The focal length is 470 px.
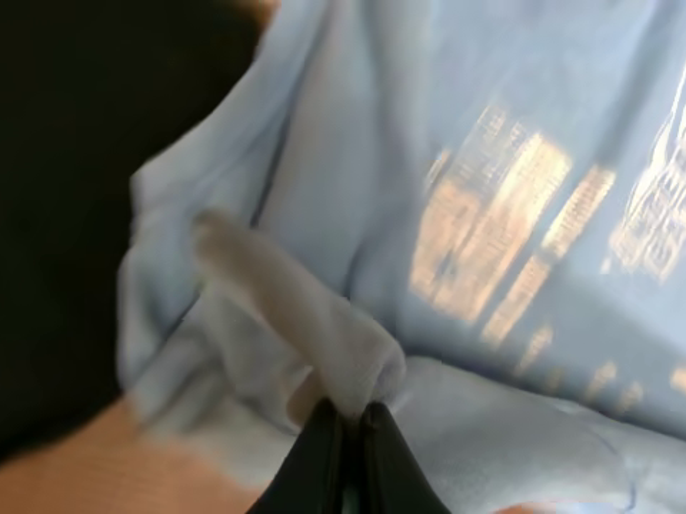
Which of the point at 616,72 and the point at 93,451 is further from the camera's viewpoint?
the point at 93,451

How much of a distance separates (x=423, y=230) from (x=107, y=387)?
17.6 centimetres

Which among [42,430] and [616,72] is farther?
[42,430]

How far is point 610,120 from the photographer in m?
0.210

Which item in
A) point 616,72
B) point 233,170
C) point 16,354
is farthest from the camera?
point 16,354

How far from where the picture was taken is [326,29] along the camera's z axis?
0.659 ft

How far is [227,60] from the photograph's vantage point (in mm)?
197

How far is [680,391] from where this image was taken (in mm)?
241

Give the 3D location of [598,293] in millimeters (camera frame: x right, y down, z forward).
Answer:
(128, 18, 229)

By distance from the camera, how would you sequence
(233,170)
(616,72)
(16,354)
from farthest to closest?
(16,354), (616,72), (233,170)

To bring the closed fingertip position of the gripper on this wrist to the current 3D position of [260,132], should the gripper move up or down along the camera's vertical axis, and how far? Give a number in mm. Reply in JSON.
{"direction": "up", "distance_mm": 83}

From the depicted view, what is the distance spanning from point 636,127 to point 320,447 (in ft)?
0.710

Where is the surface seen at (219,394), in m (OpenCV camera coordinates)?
(-0.053, 0.059, 0.200)

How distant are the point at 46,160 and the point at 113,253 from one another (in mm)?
49

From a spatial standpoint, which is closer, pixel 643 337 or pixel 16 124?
pixel 16 124

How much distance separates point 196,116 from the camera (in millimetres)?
203

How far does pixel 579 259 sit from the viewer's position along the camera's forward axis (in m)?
0.225

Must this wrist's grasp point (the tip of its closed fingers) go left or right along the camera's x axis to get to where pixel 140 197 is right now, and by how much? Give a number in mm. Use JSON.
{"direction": "left", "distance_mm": 90}

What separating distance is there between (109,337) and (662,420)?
0.291 meters

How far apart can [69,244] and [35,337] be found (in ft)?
0.167

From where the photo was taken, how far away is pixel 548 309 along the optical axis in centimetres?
23.0

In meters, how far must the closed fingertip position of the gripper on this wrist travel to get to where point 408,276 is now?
0.137

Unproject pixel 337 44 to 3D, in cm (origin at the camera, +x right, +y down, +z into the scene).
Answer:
(-0.2, -9.3, 20.2)

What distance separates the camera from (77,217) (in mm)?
213

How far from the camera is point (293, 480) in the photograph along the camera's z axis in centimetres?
6.2

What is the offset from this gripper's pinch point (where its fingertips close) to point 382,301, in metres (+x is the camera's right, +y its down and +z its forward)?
(0.019, -0.012, 0.133)

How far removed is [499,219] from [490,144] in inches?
1.38
